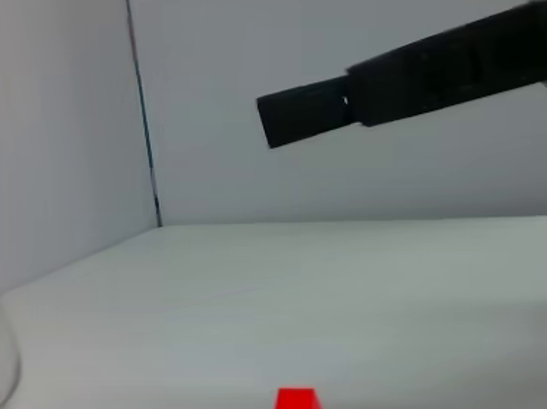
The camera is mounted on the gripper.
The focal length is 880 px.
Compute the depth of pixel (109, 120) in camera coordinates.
Roughly 82.9 centimeters.
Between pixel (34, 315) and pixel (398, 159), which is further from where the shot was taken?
Pixel (398, 159).
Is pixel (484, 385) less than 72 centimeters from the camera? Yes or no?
Yes.
